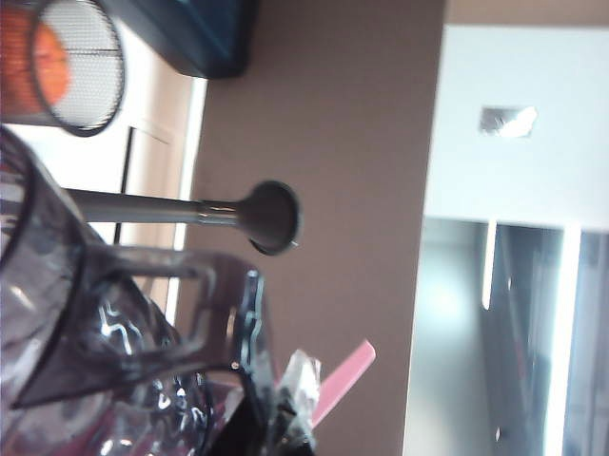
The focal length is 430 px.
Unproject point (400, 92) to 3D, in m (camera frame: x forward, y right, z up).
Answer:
(0.555, 0.115, 0.172)

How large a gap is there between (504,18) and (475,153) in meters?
0.58

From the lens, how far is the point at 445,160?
208.1 cm

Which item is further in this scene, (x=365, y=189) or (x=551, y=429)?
(x=551, y=429)

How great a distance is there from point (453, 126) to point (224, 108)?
1662 mm

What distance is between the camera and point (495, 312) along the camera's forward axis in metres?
3.86

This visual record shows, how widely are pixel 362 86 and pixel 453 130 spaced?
1.62m

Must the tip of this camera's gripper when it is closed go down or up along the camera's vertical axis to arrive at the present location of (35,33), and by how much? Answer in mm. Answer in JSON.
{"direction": "up", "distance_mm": 142}

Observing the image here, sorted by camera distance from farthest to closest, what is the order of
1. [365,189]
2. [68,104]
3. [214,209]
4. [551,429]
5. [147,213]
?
1. [551,429]
2. [365,189]
3. [68,104]
4. [214,209]
5. [147,213]

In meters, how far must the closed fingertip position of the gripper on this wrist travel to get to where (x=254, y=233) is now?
0.20

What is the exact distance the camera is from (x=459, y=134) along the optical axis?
2.04 meters

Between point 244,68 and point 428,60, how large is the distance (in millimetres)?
241

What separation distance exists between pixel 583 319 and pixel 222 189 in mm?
3262

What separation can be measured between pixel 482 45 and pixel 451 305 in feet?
8.48

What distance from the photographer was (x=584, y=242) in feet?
9.80

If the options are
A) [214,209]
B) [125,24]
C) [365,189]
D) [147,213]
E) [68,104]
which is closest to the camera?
[147,213]

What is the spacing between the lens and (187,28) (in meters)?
0.45

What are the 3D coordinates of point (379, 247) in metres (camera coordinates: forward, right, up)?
(0.551, 0.088, -0.027)

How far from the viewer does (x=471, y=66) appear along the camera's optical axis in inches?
77.37

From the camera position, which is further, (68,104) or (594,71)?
(594,71)

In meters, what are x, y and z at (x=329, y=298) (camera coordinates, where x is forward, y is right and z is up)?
(0.563, 0.026, -0.094)

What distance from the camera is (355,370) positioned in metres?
0.40

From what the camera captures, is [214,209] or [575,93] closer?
[214,209]

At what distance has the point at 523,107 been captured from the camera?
1.94 meters

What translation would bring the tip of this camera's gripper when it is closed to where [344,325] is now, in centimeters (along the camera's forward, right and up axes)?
(46.1, 5.4, -9.0)

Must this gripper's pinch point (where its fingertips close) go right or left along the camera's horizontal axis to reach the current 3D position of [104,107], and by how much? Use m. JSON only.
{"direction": "left", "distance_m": 0.139}

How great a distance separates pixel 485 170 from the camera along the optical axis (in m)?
2.05
